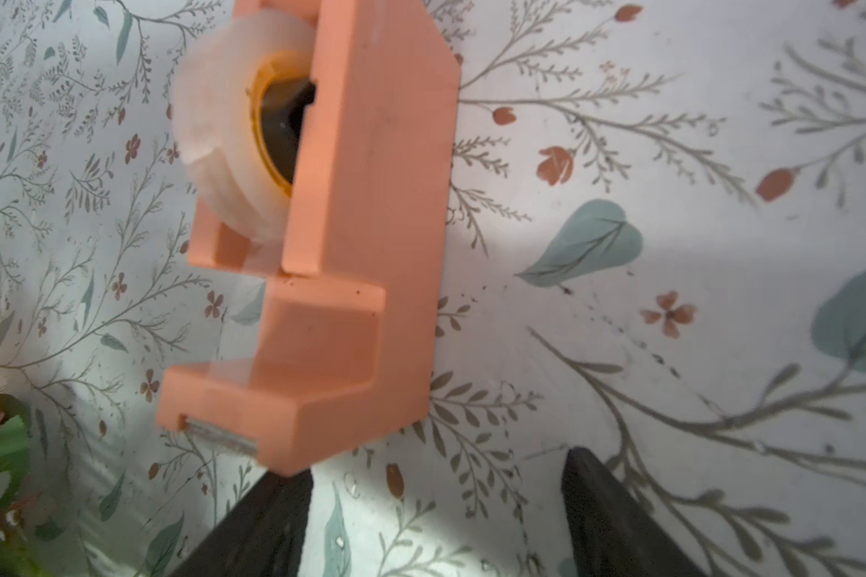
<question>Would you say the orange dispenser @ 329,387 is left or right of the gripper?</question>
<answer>Left</answer>
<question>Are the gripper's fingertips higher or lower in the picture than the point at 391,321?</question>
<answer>Lower</answer>
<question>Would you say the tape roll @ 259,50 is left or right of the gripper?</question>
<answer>Left</answer>
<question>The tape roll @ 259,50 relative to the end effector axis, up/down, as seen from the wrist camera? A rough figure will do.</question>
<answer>9 centimetres up</answer>
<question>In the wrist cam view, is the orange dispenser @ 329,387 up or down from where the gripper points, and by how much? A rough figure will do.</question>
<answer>3 centimetres up</answer>
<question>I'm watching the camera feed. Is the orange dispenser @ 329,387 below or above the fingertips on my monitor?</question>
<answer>Above</answer>
